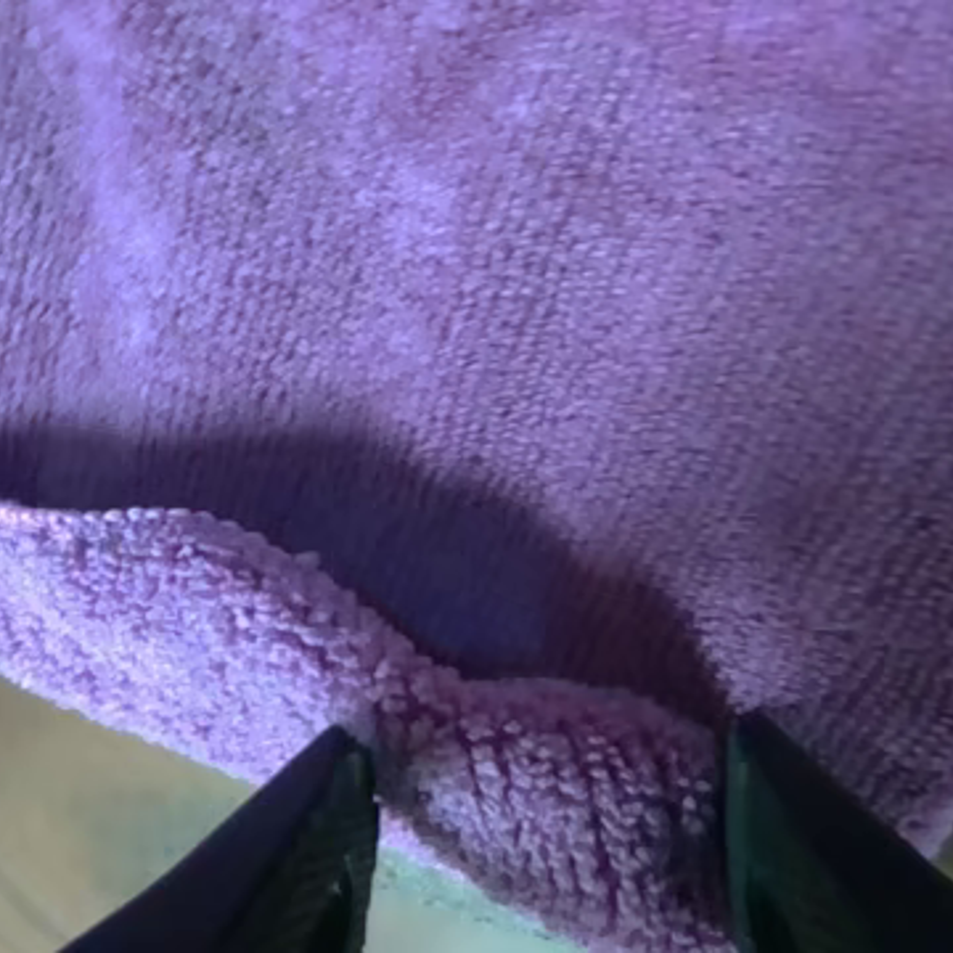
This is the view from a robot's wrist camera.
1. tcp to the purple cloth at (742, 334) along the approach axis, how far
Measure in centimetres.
1.3 centimetres.
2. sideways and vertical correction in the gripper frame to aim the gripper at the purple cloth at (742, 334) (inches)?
Right by 0.8 inches, then up by 1.9 inches.
